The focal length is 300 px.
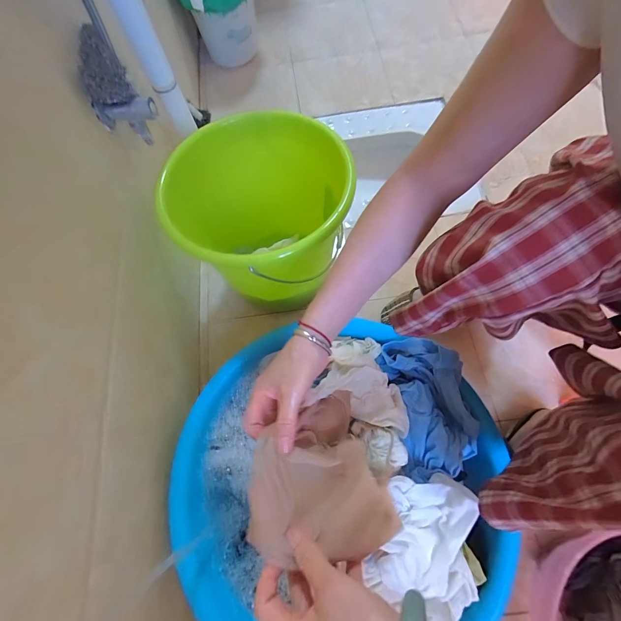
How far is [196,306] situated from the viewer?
2.304ft

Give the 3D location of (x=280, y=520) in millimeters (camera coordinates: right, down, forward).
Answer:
(-28, 195, 278)

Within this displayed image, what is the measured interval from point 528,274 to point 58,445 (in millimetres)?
461

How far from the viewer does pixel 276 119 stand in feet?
1.698

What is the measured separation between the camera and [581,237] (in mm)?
217

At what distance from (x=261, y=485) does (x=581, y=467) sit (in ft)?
0.961

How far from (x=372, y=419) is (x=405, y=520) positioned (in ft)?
0.414

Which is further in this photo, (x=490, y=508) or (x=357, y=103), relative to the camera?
(x=357, y=103)

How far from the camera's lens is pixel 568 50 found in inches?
7.61

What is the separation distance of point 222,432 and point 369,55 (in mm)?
1241

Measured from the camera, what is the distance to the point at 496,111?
0.227 metres

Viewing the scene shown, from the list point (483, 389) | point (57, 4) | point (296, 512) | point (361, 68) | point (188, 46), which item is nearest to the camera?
point (296, 512)

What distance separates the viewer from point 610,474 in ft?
0.765

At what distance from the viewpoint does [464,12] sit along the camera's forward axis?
93.7 cm

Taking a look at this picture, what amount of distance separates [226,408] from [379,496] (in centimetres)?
30.0

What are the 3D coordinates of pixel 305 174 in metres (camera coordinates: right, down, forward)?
(-0.009, -0.265, 0.586)

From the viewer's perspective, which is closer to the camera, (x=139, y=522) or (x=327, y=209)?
(x=139, y=522)

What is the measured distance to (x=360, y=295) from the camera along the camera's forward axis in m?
0.348

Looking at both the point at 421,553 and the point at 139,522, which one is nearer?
the point at 421,553

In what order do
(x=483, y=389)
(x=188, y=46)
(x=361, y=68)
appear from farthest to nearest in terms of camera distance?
(x=361, y=68) → (x=188, y=46) → (x=483, y=389)

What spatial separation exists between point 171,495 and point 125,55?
0.746 meters

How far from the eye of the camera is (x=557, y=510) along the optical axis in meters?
0.261

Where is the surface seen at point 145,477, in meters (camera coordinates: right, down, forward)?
(-0.239, 0.242, 0.434)
